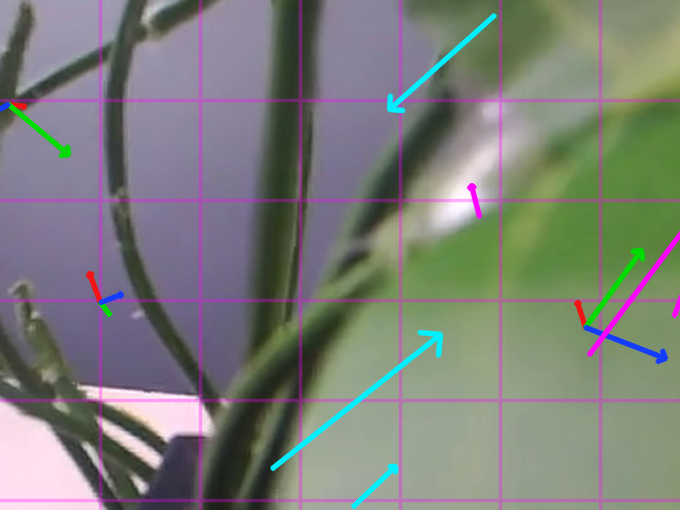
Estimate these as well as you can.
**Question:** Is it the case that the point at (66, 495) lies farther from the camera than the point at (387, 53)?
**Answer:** No.

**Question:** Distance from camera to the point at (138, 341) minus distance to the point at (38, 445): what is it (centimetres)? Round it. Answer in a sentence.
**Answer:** Behind the point at (38, 445), at a greater camera distance, sits the point at (138, 341), by 40 cm.

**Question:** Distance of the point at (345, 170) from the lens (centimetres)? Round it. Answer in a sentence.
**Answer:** The range from the camera to the point at (345, 170) is 77 cm.

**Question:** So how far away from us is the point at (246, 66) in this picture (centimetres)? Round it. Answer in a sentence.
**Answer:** From the lens, the point at (246, 66) is about 75 cm away.

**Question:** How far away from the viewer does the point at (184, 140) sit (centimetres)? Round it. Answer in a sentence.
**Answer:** By my estimate, the point at (184, 140) is 80 cm from the camera.

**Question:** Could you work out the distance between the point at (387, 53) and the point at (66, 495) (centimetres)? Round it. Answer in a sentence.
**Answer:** The vector from the point at (387, 53) to the point at (66, 495) has a length of 42 cm.

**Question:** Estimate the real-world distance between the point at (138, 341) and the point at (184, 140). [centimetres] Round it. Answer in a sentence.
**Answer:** As the crow flies, the point at (138, 341) to the point at (184, 140) is 22 cm.

